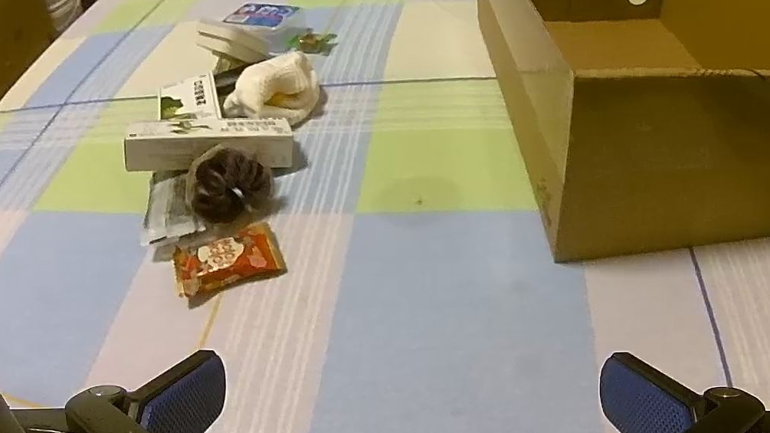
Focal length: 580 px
Operator: In an upside-down mirrored copy of this picture, flipped only top to bottom, which half holds the part of the blue-topped white box at (250, 27): right or left?
Robot: left
Operator: Would a gripper nudging the blue-topped white box at (250, 27) straight to the image's vertical midline push it left or right?
Robot: right
Operator: If someone viewed this photo upside down, would the red snack packet at (227, 258) look lower than the dark hair scrunchie to them?
Robot: no
Operator: Someone sees this photo directly on a screen. Which half, left or right, should they look at to find the part of the green-and-white carton at (207, 142)?
Robot: left
